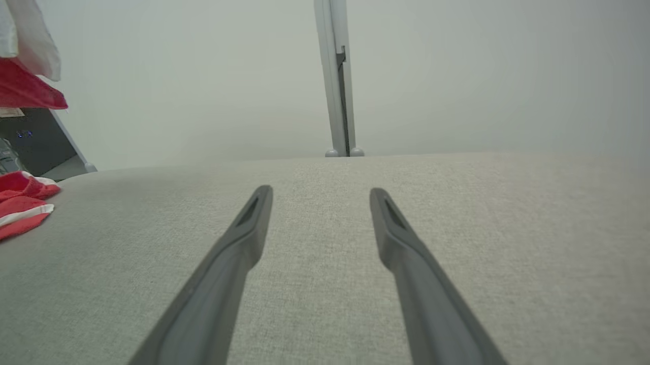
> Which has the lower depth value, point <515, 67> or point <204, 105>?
point <515, 67>
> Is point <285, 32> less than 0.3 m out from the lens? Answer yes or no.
no
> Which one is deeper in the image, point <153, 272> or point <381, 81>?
point <381, 81>
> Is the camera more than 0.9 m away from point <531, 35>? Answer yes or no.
no
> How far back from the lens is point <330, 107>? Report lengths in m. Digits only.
0.638
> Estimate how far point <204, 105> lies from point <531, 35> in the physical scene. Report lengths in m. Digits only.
0.788
